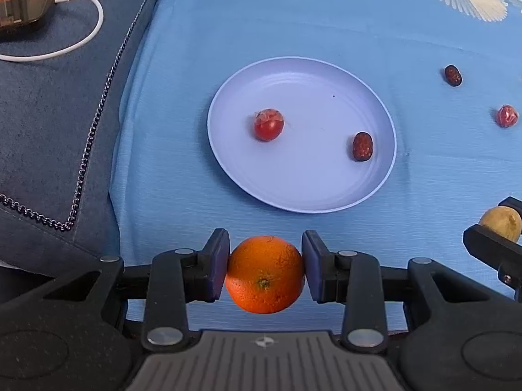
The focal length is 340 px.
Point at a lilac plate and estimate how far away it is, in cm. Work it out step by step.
Location: (306, 170)
Endpoints: (208, 135), (395, 135)
Size in pixels = 395 - 208 = 187 px
Actual size ~ 20.3 cm
Distance = focal length * actual size / size in pixels = 340 * 20.3 / 187 = 36.9 cm
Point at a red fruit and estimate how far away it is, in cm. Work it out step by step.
Location: (268, 122)
Endpoints: (269, 108), (269, 140)
Size in pixels = 140 - 108 = 32 px
Actual size ~ 3.3 cm
Distance = focal length * actual size / size in pixels = 340 * 3.3 / 32 = 35.1 cm
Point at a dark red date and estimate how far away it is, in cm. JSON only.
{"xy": [362, 149], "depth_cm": 35.3}
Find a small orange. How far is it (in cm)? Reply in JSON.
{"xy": [266, 277], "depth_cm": 13.2}
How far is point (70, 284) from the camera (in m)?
0.078
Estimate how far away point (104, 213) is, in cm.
28.3
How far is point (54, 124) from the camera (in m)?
0.241
